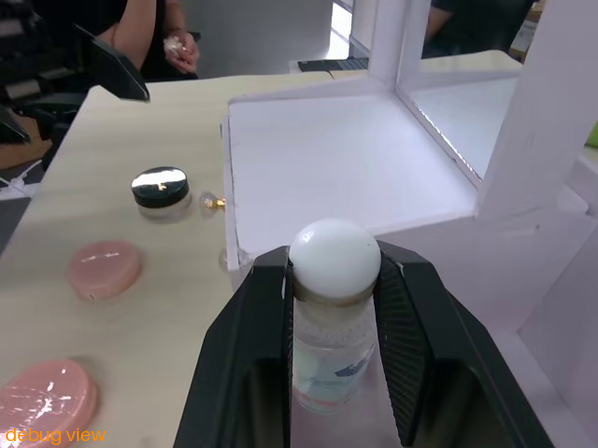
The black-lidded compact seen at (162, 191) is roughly 5.1 cm across.
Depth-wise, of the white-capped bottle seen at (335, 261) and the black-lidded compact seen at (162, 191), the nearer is the white-capped bottle.
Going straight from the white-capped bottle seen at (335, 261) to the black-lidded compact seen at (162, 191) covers 30.1 cm.
